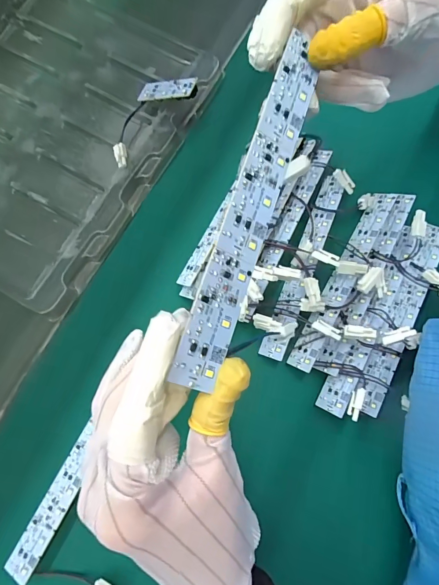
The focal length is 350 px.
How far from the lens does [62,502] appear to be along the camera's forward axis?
0.938ft

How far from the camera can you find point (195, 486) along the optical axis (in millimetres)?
154

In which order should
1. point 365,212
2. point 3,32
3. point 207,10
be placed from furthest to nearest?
1. point 207,10
2. point 3,32
3. point 365,212

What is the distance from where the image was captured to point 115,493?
0.447 feet

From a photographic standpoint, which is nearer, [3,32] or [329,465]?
[329,465]

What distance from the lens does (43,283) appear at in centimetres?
32.0

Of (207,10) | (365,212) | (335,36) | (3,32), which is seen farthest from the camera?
(207,10)

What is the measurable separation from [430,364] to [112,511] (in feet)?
0.746

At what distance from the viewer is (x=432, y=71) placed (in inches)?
9.24

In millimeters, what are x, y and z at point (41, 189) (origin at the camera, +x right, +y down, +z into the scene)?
(-181, -105, 358)

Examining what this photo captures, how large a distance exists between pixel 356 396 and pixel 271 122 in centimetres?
21.8

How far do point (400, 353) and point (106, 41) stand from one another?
0.451 metres

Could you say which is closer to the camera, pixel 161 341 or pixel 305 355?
pixel 161 341

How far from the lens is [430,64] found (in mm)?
230

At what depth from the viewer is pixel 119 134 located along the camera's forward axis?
37.3 cm

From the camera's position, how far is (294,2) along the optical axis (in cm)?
18.3

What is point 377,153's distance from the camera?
0.410m

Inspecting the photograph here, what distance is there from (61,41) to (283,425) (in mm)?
477

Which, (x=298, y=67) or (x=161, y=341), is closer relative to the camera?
(x=161, y=341)

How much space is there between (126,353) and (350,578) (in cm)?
27.3

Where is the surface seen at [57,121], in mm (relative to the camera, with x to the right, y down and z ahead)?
(-172, -181, 374)

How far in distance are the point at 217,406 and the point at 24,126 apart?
1.236ft

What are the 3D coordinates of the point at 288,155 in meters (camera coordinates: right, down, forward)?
(0.036, -0.072, 0.184)
